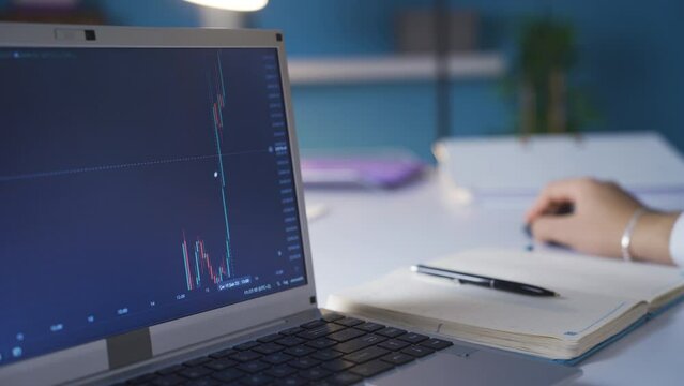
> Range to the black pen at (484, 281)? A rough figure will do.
104 cm
